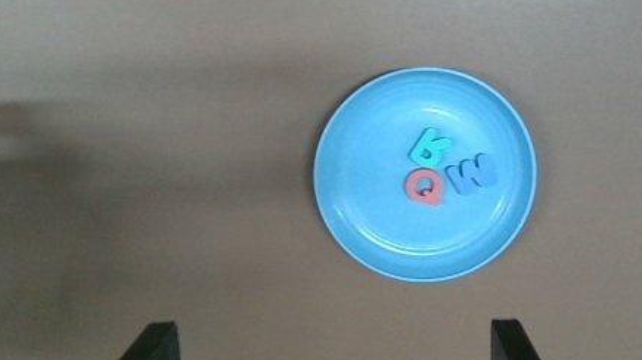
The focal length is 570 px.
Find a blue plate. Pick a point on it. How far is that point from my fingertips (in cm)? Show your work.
Where the fingertips would meet: at (336, 332), depth ≈ 16.4 cm
Blue plate: at (424, 158), depth ≈ 52.2 cm
Ahead = object depth - fingertip depth = 52.2 - 16.4 = 35.8 cm
Right of the fingertips ≈ 5.7 cm
Down from the fingertips ≈ -2.9 cm
Total distance = √(ahead² + right² + down²) = √(35.8² + 5.7² + (-2.9)²) = 36.4 cm
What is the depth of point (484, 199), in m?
0.528
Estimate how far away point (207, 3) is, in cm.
51.3
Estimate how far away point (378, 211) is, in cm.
53.3
